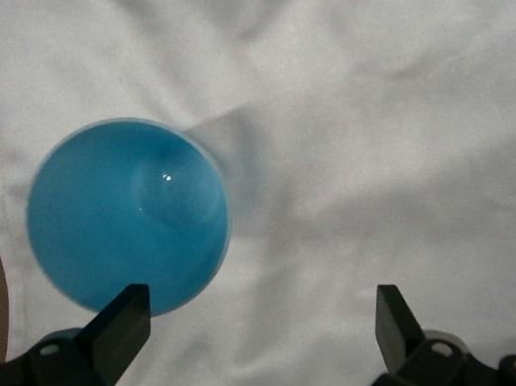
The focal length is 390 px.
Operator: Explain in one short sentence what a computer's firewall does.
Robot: A firewall filters network traffic to block unwanted connections.
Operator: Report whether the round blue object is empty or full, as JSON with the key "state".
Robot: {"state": "empty"}
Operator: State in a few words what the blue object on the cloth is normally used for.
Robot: Holding drinks
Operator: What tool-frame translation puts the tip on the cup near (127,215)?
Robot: Left: 8 centimeters / up: 3 centimeters / forward: 5 centimeters
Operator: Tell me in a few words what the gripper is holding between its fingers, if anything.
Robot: Nothing
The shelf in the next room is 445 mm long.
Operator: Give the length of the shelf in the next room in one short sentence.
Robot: The shelf is 445 mm long.
